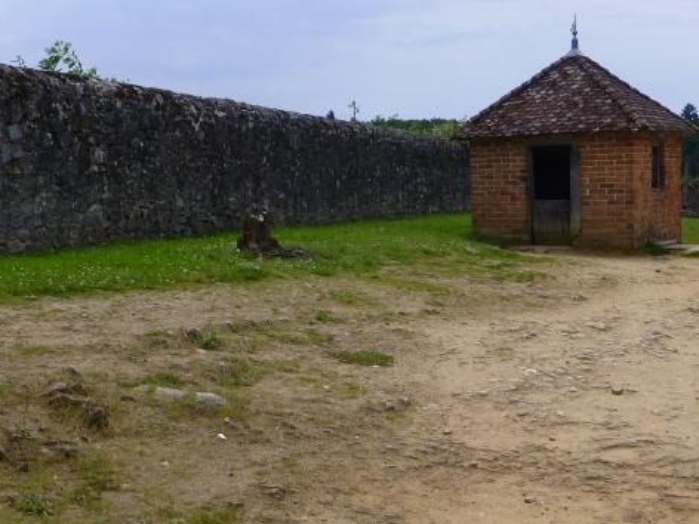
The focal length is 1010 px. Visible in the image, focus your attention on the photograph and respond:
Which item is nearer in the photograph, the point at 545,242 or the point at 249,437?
the point at 249,437

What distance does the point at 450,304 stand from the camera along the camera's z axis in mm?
11536

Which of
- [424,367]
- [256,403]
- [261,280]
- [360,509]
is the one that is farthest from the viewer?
[261,280]

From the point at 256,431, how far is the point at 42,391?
1.34 metres

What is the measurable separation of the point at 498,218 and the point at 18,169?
1006cm

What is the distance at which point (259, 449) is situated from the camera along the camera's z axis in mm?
5976

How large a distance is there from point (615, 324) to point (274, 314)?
145 inches

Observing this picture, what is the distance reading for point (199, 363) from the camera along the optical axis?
7372mm

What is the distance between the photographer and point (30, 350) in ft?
23.4

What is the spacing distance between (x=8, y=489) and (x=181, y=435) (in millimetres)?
1274

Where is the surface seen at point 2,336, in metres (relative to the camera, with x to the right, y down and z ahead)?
(-2.61, 0.56, 7.56)

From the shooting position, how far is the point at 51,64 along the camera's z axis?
1265 inches

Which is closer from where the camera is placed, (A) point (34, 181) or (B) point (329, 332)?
(B) point (329, 332)

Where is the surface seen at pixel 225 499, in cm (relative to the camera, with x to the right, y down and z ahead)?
(-63, 121, 514)

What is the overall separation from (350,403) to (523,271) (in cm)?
815

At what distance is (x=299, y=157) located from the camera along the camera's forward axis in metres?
21.3

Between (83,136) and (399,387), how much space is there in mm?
8664

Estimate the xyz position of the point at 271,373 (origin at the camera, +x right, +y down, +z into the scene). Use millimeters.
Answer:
(-584, 837, 7566)

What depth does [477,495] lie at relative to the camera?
18.4 ft

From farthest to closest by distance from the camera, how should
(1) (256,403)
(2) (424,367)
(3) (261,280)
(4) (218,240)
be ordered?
1. (4) (218,240)
2. (3) (261,280)
3. (2) (424,367)
4. (1) (256,403)

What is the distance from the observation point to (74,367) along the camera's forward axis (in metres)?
6.78

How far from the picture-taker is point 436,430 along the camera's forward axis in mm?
6678

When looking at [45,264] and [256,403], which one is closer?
[256,403]
